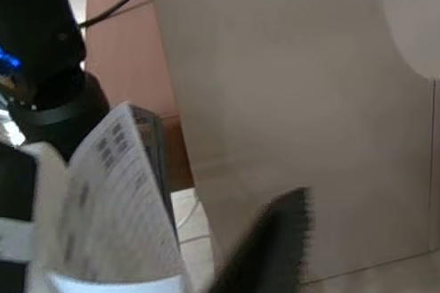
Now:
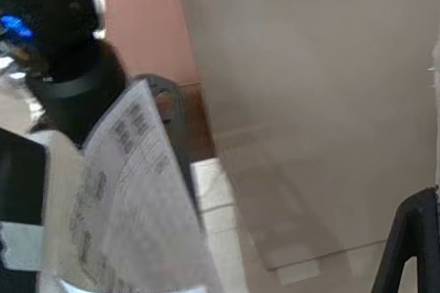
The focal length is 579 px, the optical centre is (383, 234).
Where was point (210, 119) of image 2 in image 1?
[188, 149]
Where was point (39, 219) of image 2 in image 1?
[30, 217]
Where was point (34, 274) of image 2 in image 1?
[24, 266]
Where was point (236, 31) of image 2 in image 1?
[214, 67]
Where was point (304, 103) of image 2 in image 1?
[279, 136]
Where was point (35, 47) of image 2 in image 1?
[22, 76]
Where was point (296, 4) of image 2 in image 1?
[271, 41]
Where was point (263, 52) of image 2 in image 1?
[239, 87]
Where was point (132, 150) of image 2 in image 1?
[112, 165]
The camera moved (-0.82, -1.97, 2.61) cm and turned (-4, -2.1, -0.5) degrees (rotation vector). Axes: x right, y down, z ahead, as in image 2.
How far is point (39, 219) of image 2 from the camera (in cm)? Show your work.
Match in image 1: (30, 217)
Lens distortion: small
Without the rotation = (30, 217) rotated by (4, 2.1, 0.5) degrees = (57, 174)
Parallax in y = 174 − 219 = -45 px
Pixels from centre = 174 − 234 = -60 px
Depth = (focal length × move down − pixels from centre × move ahead) / parallax = (579 × (-1.97) − (-60) × 2.61) / (-45) = (-1140.63 − (-156.6)) / (-45) = -984.03 / (-45) = 21.9 cm
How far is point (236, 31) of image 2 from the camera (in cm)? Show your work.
Match in image 1: (214, 67)
Lens distortion: small
Without the rotation = (214, 67) rotated by (4, 2.1, 0.5) degrees = (235, 23)
Parallax in y = 23 − 31 = -8 px, too small to triangulate
Depth by eye ≈ 66.4 cm
